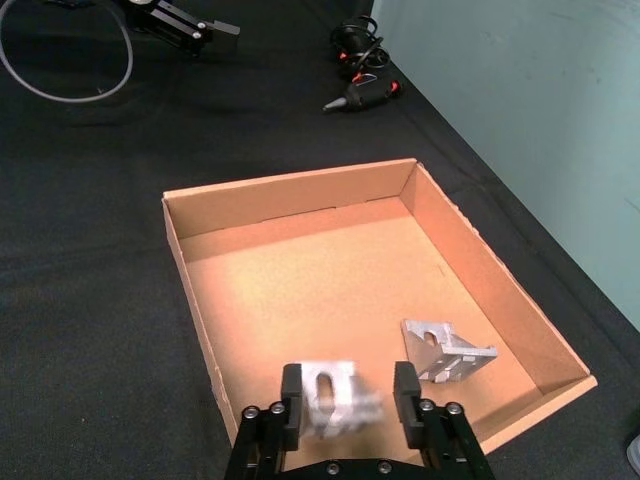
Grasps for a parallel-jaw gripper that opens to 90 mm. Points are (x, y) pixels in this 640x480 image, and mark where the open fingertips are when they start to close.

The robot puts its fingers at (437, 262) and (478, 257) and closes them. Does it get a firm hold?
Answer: Yes

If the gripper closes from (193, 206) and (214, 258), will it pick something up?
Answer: No

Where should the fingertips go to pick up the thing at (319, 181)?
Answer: [[481, 389], [535, 465]]

